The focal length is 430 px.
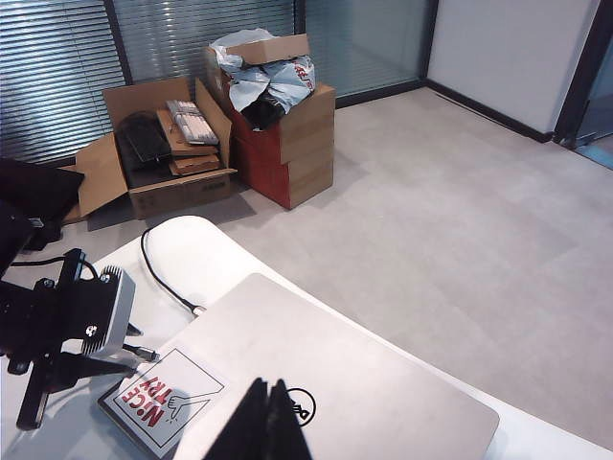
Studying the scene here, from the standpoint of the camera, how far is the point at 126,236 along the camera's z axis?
1748mm

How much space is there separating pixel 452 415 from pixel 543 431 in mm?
92

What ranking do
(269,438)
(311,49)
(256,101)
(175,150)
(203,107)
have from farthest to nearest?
(311,49), (203,107), (175,150), (256,101), (269,438)

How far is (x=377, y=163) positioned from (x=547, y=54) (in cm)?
99.7

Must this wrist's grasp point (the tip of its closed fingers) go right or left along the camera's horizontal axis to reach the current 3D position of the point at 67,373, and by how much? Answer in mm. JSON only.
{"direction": "left", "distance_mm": 206}

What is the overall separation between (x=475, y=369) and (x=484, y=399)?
2.938ft

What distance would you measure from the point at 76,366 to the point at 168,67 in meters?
2.034

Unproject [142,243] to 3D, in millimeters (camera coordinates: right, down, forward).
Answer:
(-249, 22, 639)

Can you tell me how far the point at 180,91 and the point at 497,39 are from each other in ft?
5.642

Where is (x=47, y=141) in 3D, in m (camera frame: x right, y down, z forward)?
(-1.242, -0.409, 2.053)

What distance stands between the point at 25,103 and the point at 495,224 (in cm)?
209.4

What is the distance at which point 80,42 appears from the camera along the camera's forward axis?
1904 millimetres

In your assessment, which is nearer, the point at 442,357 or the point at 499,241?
the point at 442,357

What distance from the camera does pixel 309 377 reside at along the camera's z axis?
44.9cm

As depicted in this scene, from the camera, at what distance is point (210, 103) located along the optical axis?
6.603ft

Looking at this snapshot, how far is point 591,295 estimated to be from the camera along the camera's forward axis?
1476 mm

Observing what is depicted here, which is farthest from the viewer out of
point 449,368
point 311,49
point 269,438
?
point 311,49

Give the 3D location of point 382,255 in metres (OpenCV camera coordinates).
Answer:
(0.266, 0.101, 1.644)

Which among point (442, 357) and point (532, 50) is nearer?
point (442, 357)

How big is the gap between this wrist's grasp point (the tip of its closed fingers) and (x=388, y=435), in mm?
351

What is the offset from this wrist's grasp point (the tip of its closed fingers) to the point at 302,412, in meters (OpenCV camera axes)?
(-0.001, 0.139, 0.323)

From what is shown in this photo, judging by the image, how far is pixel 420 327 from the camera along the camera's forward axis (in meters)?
1.381

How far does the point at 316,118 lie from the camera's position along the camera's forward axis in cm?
172.3

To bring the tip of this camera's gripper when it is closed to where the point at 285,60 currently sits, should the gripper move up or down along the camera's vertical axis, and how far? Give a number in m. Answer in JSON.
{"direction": "up", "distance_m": 0.647}

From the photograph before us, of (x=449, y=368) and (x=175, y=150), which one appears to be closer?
(x=449, y=368)

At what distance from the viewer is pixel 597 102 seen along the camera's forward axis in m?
2.173

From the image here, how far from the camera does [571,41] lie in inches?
80.70
